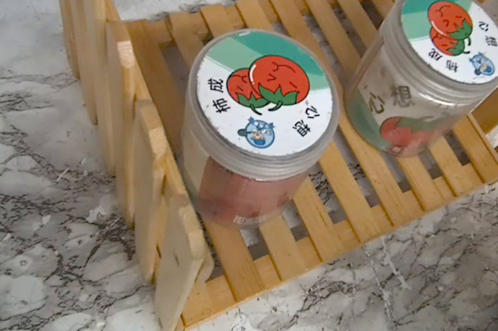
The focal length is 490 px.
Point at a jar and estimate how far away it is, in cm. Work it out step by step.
Pixel: (259, 95)
Endpoints: (184, 123), (335, 134)
Apparent size = √((335 - 184)² + (134 - 123)²) = 151 px
True size ≈ 7.8 cm
Depth = focal length × true size / apparent size = 490 × 7.8 / 151 = 25.3 cm
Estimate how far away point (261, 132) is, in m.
0.245
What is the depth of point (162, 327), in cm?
27.9
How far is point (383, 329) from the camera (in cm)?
32.9
